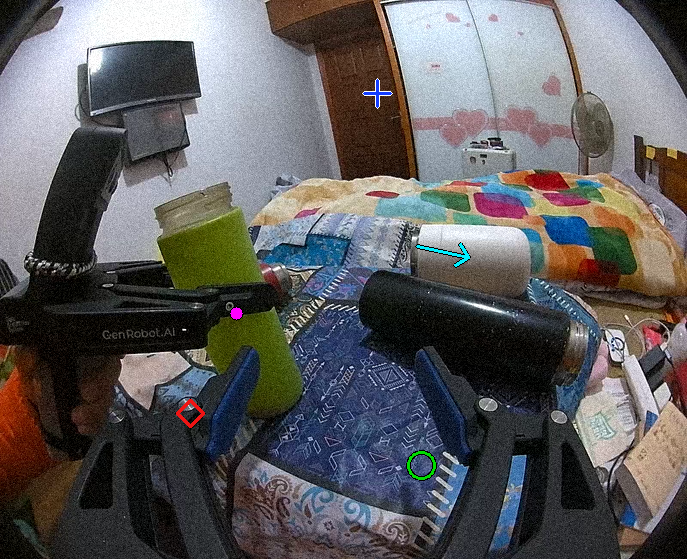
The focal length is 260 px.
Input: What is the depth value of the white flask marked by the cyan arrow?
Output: 25.3 cm.
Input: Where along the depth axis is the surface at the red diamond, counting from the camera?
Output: 6.7 cm.
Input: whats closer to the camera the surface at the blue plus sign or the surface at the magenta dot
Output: The surface at the magenta dot.
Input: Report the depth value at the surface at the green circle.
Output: 14.2 cm.
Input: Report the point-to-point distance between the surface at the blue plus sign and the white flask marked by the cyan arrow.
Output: 273.2 cm.
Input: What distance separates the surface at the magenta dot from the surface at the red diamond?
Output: 8.0 cm.
